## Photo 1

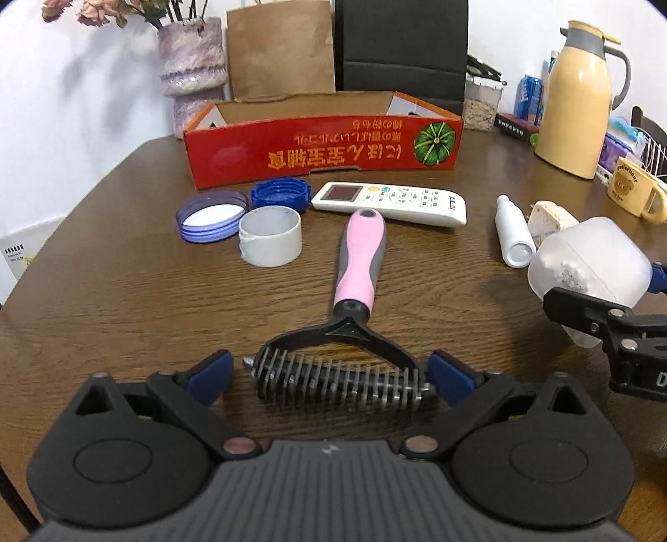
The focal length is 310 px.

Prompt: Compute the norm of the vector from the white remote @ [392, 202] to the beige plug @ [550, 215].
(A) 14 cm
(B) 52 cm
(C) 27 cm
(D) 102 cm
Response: A

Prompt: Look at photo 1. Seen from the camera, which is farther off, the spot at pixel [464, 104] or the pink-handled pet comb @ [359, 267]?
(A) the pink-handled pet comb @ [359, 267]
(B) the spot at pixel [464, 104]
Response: B

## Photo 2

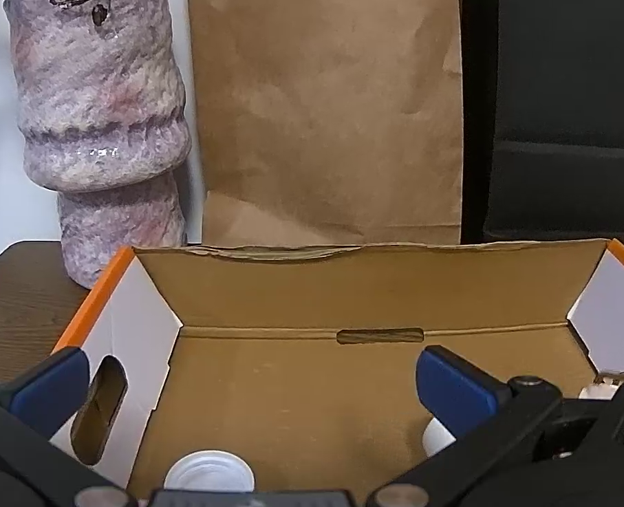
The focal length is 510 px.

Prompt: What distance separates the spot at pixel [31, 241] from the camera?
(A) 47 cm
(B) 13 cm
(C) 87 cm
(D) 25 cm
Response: A

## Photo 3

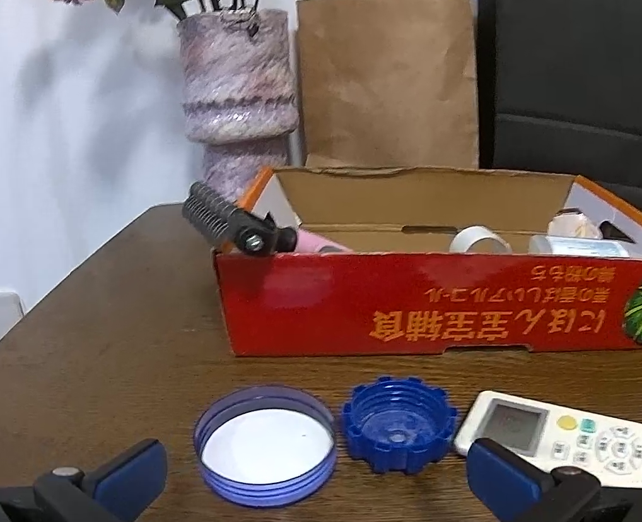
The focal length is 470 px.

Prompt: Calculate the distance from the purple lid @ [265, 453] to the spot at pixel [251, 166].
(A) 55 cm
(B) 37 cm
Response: B

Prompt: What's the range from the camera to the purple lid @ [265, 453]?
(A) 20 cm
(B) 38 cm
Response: A

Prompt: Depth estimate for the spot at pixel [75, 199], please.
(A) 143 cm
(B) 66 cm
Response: B

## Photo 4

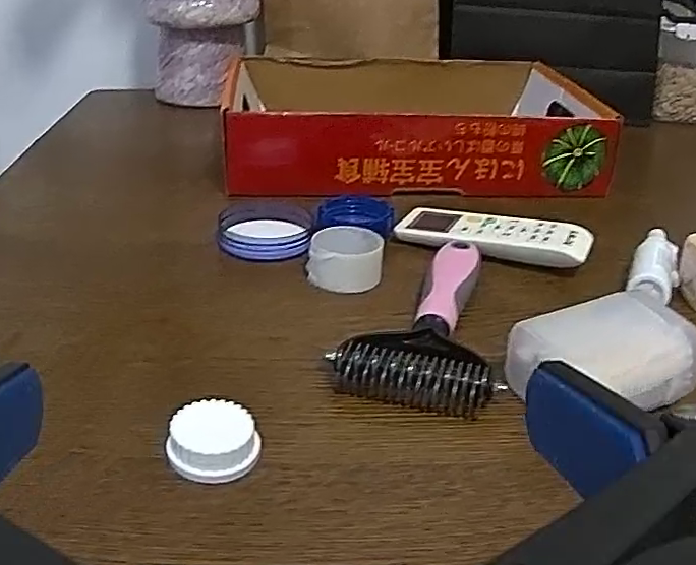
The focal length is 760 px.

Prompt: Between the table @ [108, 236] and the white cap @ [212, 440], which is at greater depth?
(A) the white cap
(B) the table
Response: B

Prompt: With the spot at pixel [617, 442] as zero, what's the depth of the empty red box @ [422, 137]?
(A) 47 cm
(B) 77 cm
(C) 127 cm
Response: A

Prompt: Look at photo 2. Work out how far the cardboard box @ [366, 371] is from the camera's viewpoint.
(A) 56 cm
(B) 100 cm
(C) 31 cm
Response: C

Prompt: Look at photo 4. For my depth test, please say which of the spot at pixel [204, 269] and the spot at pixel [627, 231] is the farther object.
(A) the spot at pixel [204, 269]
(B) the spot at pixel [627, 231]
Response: B

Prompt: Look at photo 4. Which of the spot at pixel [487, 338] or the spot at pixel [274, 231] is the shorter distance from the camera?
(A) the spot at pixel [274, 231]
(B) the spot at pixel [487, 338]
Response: B

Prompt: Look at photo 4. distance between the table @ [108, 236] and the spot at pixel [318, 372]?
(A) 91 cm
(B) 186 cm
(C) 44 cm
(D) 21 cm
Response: D

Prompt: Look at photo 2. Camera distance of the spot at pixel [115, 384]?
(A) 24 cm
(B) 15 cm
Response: A

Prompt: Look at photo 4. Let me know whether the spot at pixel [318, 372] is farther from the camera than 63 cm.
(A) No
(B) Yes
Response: A

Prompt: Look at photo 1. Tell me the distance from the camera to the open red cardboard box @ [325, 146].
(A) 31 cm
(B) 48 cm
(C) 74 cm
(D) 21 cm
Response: A

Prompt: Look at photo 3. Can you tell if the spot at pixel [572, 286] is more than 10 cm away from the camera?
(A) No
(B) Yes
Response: B

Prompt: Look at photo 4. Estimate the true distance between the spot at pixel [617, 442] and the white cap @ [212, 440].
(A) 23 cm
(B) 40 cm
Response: A

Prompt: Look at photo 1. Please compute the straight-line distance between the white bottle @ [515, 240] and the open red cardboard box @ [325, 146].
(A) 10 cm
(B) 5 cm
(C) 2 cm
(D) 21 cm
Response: D

